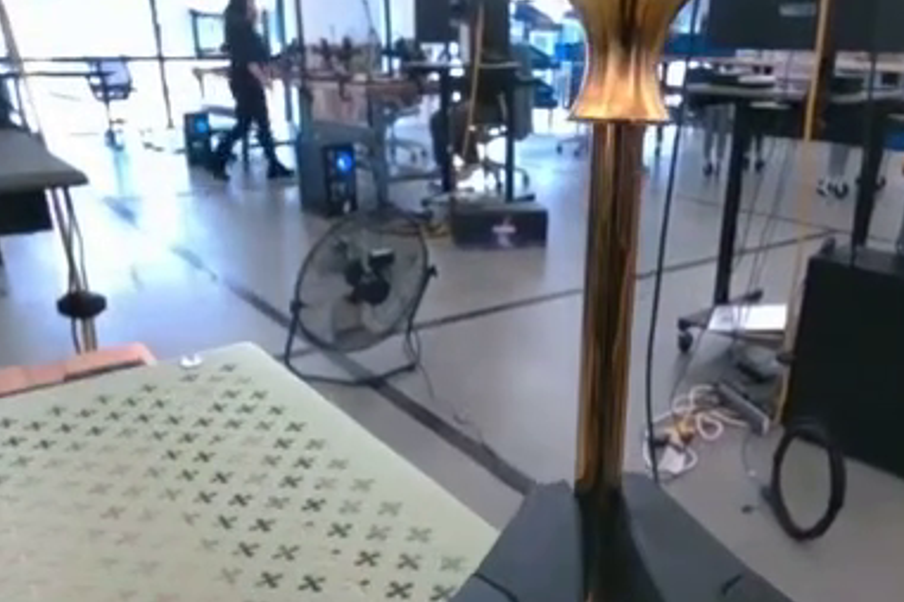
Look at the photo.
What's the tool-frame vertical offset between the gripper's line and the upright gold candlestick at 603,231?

Up by 4.0 centimetres.

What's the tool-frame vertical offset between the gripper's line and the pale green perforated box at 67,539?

Down by 6.4 centimetres.

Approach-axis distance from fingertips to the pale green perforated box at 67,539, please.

9.3 centimetres.

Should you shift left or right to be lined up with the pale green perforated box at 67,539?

Left.

